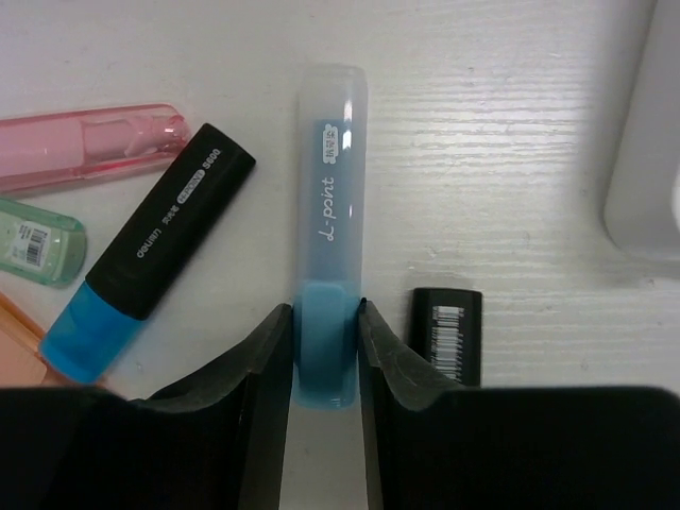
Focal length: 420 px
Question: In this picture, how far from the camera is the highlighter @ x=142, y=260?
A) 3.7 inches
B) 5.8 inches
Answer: B

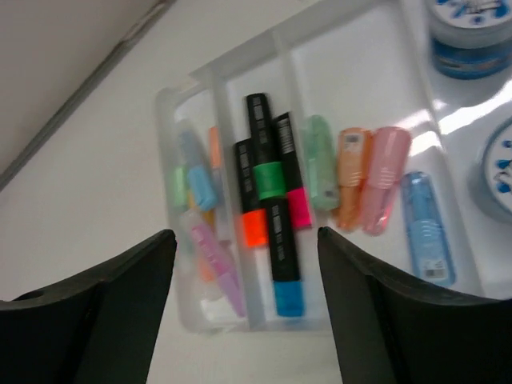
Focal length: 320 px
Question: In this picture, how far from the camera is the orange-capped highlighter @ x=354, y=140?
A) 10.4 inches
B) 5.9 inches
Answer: A

